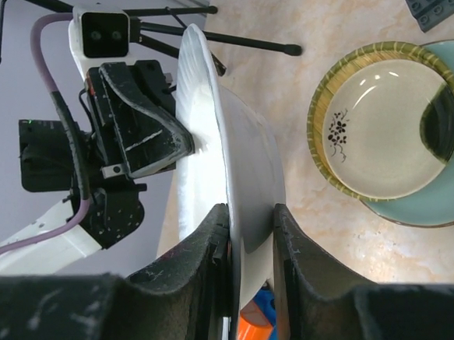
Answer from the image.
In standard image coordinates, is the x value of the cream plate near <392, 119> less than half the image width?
no
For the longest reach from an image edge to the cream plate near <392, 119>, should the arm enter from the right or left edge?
left
